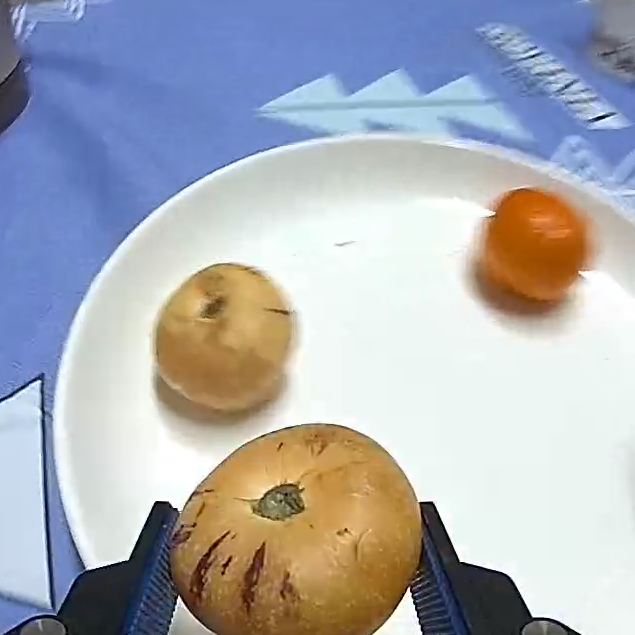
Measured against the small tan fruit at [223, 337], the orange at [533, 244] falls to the right in the image.
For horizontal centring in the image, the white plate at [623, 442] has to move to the left.
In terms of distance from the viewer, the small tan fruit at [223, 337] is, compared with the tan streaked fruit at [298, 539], farther.
